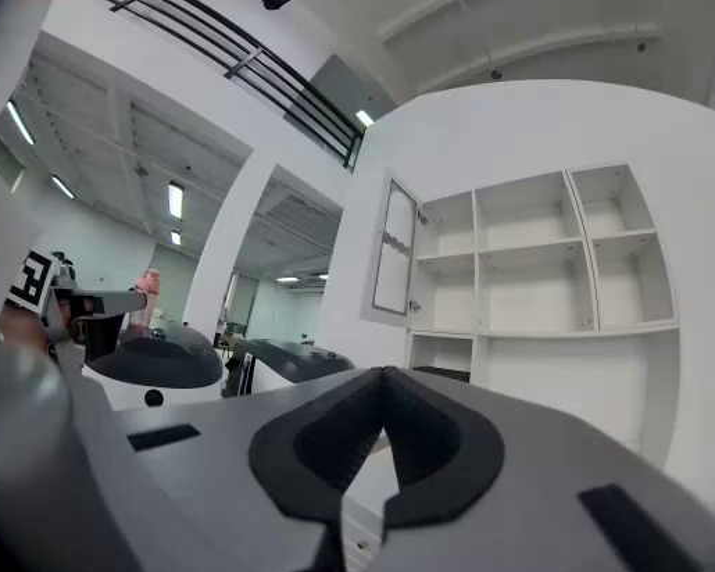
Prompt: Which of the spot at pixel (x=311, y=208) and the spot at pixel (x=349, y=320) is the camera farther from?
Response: The spot at pixel (x=311, y=208)

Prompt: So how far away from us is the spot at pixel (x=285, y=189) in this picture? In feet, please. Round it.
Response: 7 feet

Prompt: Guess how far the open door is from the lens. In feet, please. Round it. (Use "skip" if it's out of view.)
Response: 3 feet

